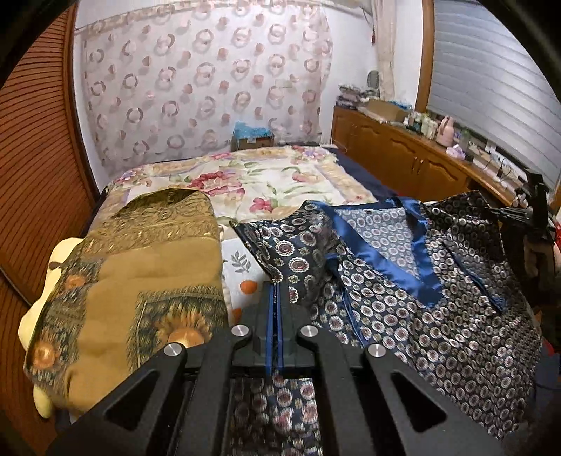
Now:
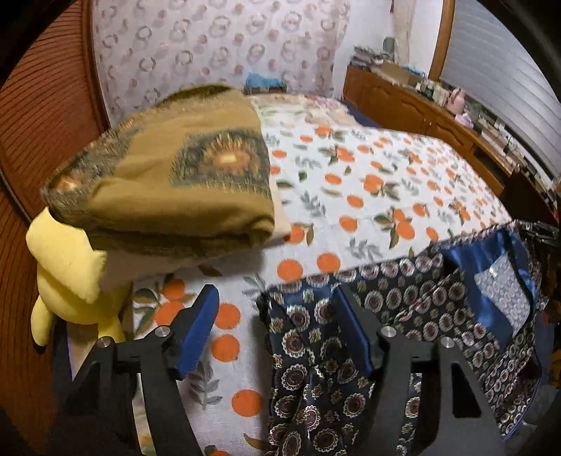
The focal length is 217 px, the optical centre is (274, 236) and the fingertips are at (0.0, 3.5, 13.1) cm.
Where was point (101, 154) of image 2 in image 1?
[64, 309]
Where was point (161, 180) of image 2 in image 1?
[121, 370]
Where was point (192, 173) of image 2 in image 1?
[147, 359]
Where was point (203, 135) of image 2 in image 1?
[157, 296]
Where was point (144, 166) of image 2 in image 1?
[102, 346]
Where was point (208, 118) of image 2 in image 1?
[163, 262]
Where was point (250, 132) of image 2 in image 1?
[205, 291]
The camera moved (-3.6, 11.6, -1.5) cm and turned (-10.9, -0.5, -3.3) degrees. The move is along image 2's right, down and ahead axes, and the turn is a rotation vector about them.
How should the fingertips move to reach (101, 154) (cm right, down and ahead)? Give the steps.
Same point in image 1: (64, 309)
Lens distortion: too large to triangulate
Estimated depth ≈ 15.1 cm
Right of the camera ≈ -17.2 cm
Down from the camera ≈ -8.1 cm
From the fingertips = (right, down, depth) − fingertips = (-17.2, -8.1, 15.1) − (0.0, 3.5, 13.1) = (-17.2, -11.6, 2.0) cm
If I closed now, would that point be between the fingertips? no
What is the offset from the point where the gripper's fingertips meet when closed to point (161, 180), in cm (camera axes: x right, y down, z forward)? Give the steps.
Same point in image 1: (121, 370)
Lens distortion: too large to triangulate
Estimated depth ≈ 14.3 cm
Right of the camera ≈ -8.5 cm
Down from the camera ≈ -4.2 cm
From the fingertips = (right, down, depth) − fingertips = (-8.5, -4.2, 14.3) − (0.0, 3.5, 13.1) = (-8.5, -7.7, 1.2) cm
If I closed now, would that point be between the fingertips? no
